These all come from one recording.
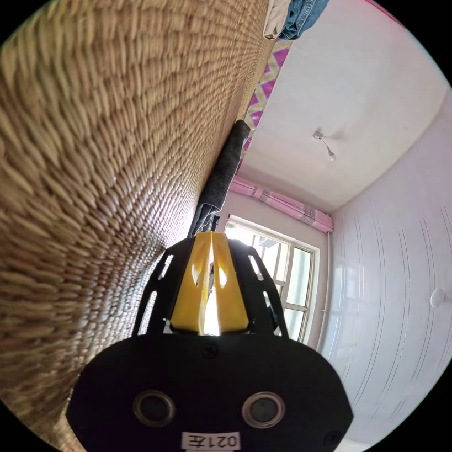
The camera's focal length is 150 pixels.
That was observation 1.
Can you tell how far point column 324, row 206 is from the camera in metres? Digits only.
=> 2.96
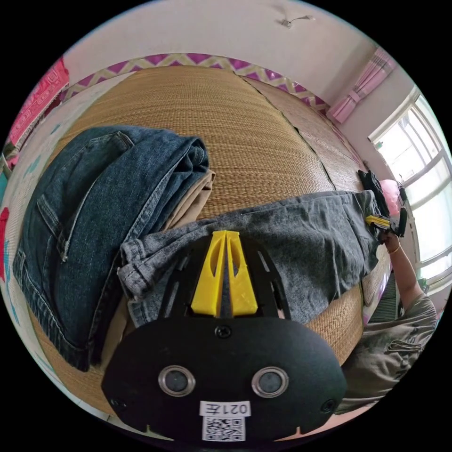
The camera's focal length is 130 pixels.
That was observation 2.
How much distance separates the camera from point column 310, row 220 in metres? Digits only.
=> 0.27
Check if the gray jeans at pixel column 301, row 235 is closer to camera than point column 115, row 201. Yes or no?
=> no
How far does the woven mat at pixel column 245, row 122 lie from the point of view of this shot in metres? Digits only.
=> 0.36
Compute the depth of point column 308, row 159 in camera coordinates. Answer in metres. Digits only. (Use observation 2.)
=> 0.39
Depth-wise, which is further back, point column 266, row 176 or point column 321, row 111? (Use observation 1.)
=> point column 266, row 176
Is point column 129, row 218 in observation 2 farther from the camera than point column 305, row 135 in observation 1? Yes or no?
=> no
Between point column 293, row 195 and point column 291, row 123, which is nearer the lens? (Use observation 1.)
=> point column 291, row 123
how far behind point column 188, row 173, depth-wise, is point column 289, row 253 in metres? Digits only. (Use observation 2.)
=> 0.04
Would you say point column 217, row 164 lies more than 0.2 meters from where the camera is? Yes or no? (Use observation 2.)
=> yes
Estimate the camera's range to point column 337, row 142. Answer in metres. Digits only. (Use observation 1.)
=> 1.77
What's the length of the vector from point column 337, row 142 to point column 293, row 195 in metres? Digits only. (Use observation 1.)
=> 1.36
